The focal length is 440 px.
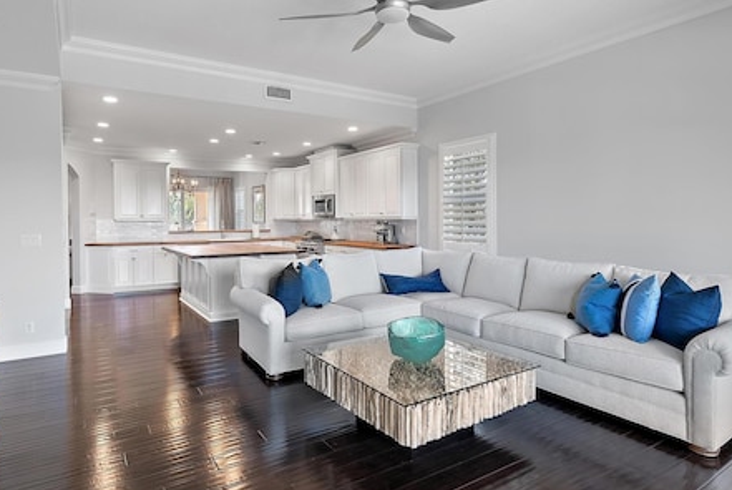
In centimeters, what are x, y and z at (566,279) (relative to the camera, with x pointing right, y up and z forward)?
(160, -27, 377)

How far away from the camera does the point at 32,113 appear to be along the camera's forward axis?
12.3 ft

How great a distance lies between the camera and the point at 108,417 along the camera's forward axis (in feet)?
9.07

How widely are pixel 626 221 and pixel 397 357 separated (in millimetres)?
2766

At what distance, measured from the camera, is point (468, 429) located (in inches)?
112

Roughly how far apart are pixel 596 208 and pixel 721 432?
2392 mm

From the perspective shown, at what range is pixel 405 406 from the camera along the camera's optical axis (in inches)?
87.3

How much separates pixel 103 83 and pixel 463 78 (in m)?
4.01

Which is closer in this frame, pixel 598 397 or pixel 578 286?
pixel 598 397

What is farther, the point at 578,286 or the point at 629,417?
the point at 578,286

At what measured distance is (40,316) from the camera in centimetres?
391

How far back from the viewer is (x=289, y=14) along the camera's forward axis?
3458mm

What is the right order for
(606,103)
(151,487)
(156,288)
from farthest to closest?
(156,288) → (606,103) → (151,487)

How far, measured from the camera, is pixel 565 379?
10.4 ft

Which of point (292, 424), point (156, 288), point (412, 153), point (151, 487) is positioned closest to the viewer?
point (151, 487)

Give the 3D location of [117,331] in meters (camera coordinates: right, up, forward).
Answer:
(-2.88, -0.99, 4.86)

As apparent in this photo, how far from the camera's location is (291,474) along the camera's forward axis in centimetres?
226

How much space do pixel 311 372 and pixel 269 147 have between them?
19.1 ft

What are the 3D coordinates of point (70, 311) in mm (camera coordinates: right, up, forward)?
(-4172, -933, 5863)

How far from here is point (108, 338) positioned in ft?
15.0

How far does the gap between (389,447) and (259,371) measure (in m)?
1.50

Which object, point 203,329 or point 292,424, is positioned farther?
point 203,329

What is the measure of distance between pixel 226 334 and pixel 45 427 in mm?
2232
